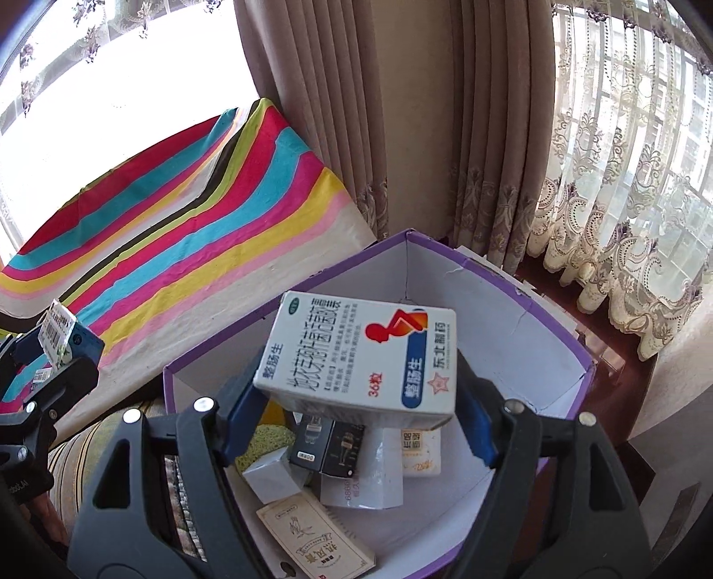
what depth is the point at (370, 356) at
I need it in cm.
8.8 centimeters.
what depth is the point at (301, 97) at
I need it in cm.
39.9 centimeters.
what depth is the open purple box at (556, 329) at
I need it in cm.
19.1 centimeters.
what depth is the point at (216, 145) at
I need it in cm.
54.8 centimeters.
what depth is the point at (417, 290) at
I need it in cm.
34.0 centimeters.
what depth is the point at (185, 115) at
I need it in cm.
52.1 centimeters.
